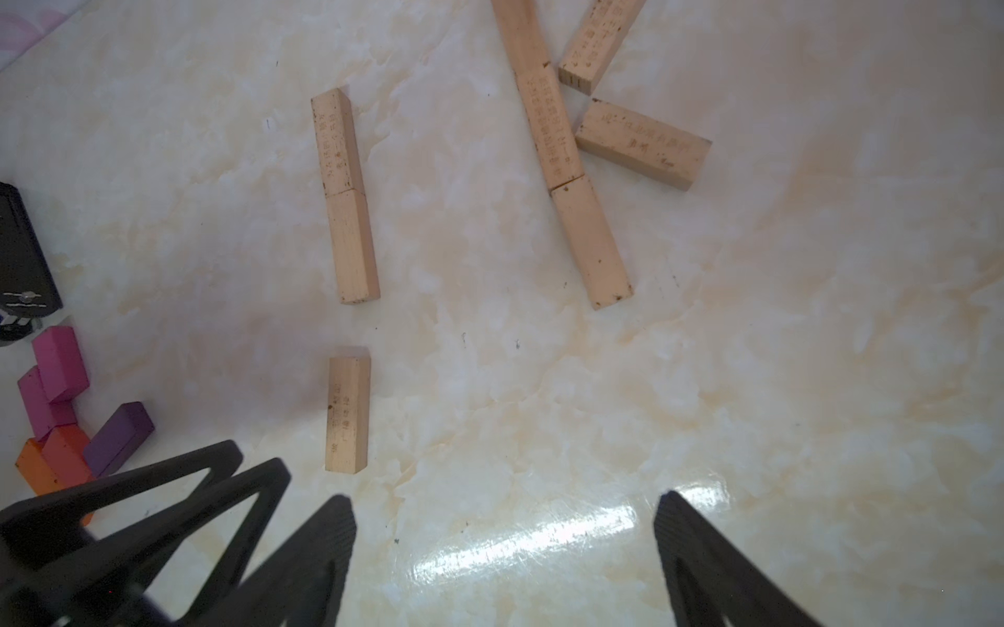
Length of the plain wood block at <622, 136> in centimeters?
roughly 7.4 cm
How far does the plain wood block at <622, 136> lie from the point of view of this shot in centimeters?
roughly 21.4 cm
